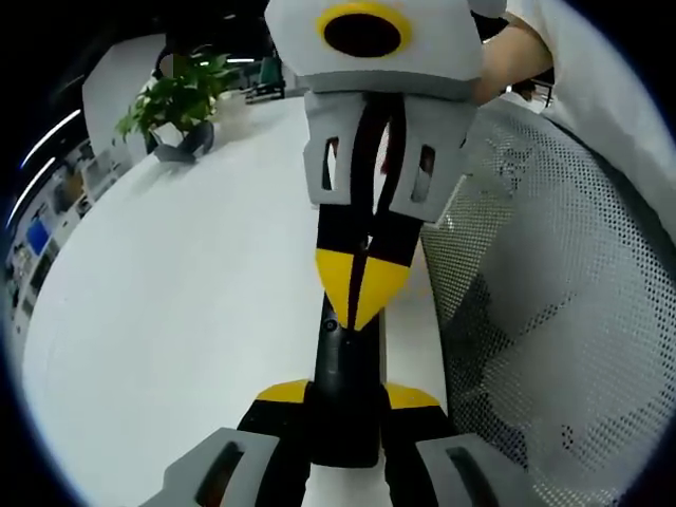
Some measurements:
[request] the camera and point (x=184, y=359) less than 60 mm apart? Yes or no?
[reply] no
[request] How do point (x=206, y=210) and point (x=451, y=172) compare, which is closer to the camera?
[reply] point (x=451, y=172)
[request] What's the range from the camera to point (x=404, y=269)? Use mm. Leave out the unit.
[reply] 121
[request] Pick the farther one: point (x=407, y=346) or point (x=404, y=149).
[reply] point (x=407, y=346)
